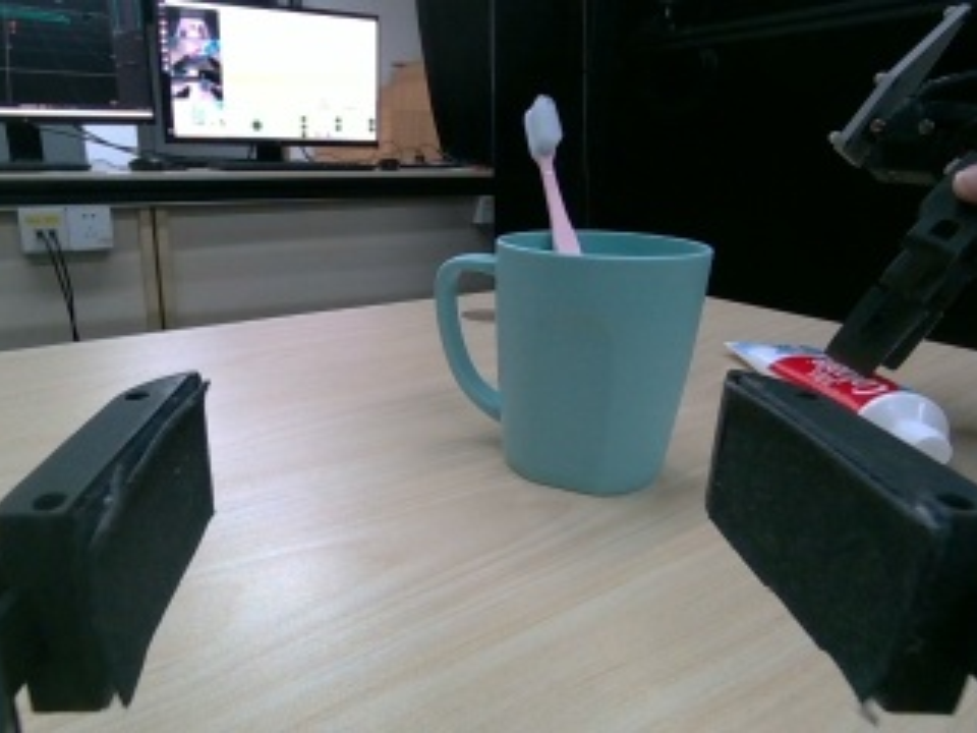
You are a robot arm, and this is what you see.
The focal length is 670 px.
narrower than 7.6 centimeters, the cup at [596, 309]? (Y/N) N
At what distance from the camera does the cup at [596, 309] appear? 24.6 centimeters
